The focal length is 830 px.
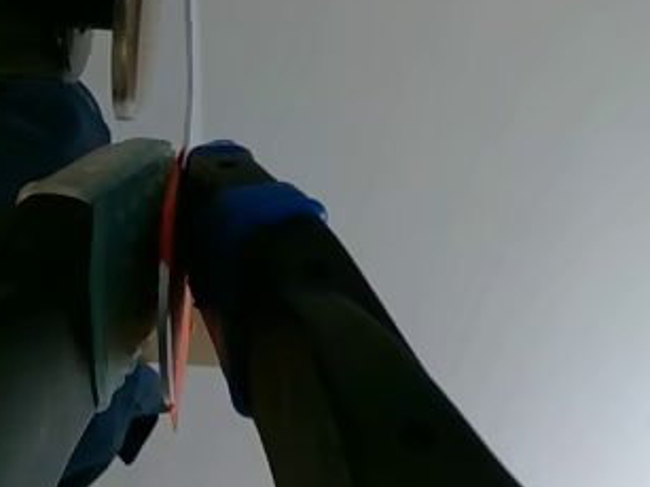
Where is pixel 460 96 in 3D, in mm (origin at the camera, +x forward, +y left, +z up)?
(1021, -165, 182)

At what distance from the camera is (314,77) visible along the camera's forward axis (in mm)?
990

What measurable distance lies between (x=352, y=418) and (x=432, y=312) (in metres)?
1.152

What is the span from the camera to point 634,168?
3.599 ft

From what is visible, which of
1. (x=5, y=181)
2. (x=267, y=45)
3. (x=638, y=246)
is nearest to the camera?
(x=5, y=181)

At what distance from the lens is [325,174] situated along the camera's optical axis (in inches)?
42.05

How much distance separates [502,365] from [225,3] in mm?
682

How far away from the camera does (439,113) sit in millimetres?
1032

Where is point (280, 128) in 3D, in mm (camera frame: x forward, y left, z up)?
(1026, 56, 145)

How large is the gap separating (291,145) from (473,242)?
28.9 centimetres

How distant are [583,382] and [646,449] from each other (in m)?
0.196

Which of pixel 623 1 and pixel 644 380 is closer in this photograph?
pixel 623 1

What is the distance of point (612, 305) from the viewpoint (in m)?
1.219

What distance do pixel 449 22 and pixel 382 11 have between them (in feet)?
0.269

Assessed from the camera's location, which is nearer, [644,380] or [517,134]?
[517,134]

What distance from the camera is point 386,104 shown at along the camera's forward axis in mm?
1019

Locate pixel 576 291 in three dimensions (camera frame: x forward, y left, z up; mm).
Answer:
(1200, -349, -63)

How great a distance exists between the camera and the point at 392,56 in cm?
98.5

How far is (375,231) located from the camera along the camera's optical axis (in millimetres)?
1125

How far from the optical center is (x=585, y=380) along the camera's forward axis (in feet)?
4.262

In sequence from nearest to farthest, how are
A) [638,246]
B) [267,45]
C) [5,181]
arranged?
1. [5,181]
2. [267,45]
3. [638,246]

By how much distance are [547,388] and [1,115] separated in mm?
963
